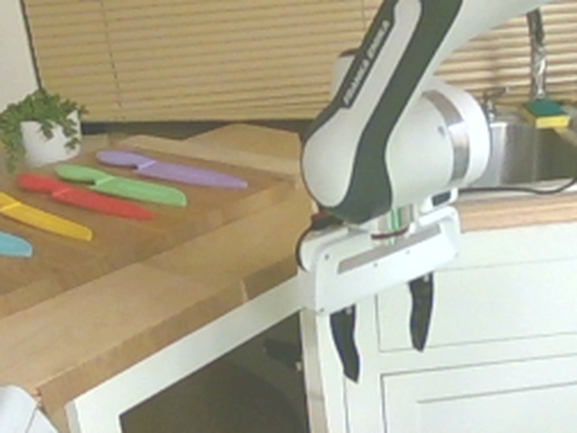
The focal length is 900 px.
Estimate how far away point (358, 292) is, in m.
0.93
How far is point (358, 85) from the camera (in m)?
0.72
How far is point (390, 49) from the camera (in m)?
0.69
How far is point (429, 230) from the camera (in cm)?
97.0
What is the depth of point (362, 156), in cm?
73.4
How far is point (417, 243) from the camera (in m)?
0.96
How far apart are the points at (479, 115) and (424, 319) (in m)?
0.29
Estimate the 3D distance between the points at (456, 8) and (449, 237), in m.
0.38
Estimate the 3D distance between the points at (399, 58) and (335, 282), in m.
0.30
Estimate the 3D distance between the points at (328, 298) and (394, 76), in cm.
29.3
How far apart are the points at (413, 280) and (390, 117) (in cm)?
32.0
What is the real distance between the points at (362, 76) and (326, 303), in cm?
27.7
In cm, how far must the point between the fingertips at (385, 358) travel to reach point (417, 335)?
4.5
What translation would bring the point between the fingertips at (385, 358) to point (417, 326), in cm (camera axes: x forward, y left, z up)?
0.3, -3.6, 3.6
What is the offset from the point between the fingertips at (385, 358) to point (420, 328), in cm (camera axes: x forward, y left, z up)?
0.3, -3.9, 3.3
